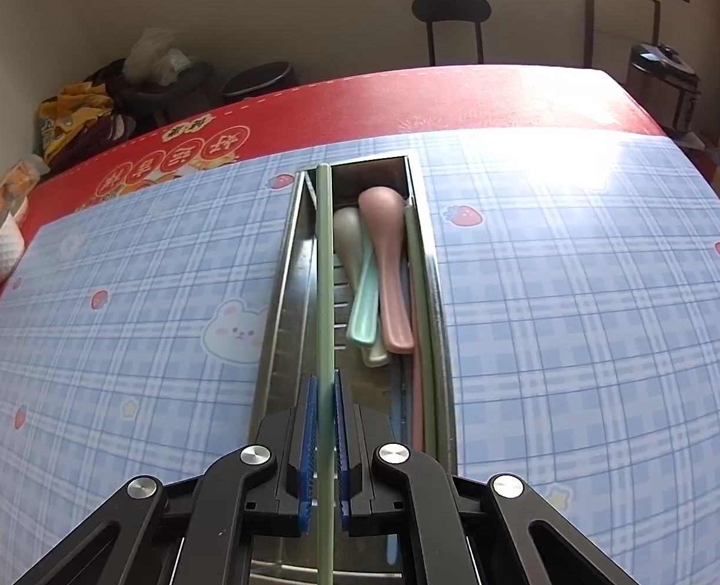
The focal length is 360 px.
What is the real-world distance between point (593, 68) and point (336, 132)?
49.53 inches

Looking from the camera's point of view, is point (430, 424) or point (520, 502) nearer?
point (520, 502)

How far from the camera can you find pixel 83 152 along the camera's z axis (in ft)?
2.21

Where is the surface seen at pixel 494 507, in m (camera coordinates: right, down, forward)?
(0.029, 0.043, 0.060)

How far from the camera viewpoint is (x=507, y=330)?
21.0 cm

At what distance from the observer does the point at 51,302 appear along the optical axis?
31.4 centimetres

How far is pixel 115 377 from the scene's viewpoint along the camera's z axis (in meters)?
0.24

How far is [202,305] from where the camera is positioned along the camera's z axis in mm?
265

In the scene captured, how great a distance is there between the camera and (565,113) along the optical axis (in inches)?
13.55

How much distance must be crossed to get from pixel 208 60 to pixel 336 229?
46.99 inches

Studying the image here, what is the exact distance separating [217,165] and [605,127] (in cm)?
47.1

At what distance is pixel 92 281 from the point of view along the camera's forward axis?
316mm

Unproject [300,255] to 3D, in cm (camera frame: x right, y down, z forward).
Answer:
(-4.0, -2.5, 24.2)

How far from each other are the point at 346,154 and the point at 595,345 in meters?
0.28

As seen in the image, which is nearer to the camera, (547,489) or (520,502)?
(520,502)

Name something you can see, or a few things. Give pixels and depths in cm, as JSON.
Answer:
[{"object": "steel tray", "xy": [280, 284], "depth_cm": 21.0}, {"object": "pink spoon", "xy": [386, 260], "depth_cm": 23.1}, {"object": "blue plaid cloth", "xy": [593, 284], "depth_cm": 21.5}, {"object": "green chopstick", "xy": [325, 284], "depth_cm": 14.1}]

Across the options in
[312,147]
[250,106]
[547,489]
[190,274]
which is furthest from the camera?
[250,106]

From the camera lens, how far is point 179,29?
896 millimetres
